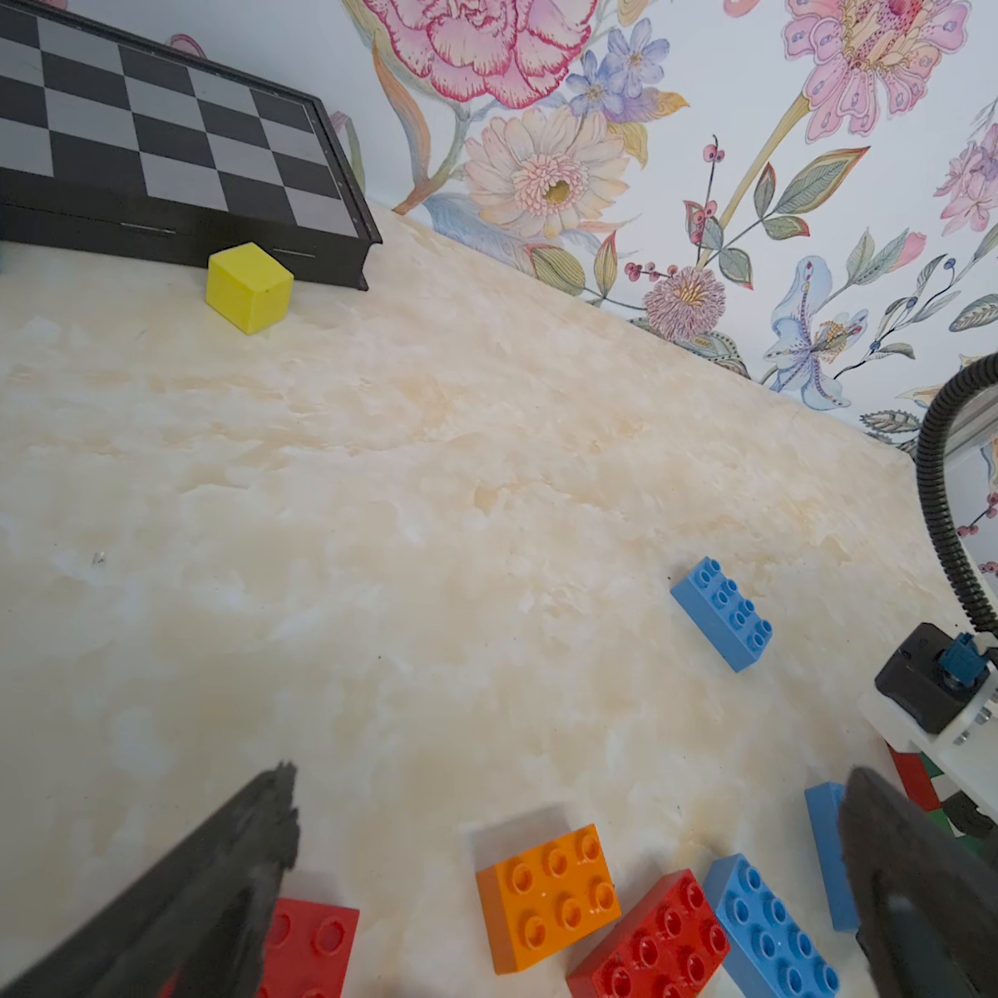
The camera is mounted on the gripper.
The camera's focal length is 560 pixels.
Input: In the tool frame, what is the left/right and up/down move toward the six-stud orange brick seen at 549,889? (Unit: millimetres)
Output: Shift 8 millimetres to the left and 131 millimetres down.
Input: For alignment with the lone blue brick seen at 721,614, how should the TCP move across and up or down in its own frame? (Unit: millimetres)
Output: In the gripper's frame, pointing the fingers straight at the lone blue brick seen at 721,614 calls for a shift of 95 millimetres to the right and 136 millimetres down.
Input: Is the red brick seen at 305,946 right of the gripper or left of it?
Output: Should be left.
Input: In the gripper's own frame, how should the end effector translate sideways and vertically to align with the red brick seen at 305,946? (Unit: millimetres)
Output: In the gripper's own frame, pointing the fingers straight at the red brick seen at 305,946 calls for a shift of 79 millimetres to the left and 101 millimetres down.
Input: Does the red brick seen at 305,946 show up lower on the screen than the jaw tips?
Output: Yes.
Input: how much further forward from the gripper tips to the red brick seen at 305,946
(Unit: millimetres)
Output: Approx. 29 millimetres.
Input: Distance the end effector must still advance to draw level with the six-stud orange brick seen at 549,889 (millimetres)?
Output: Approx. 60 millimetres.
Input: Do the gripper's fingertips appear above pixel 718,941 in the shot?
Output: Yes.
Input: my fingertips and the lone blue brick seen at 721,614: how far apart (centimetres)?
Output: Looks like 27.2 centimetres.
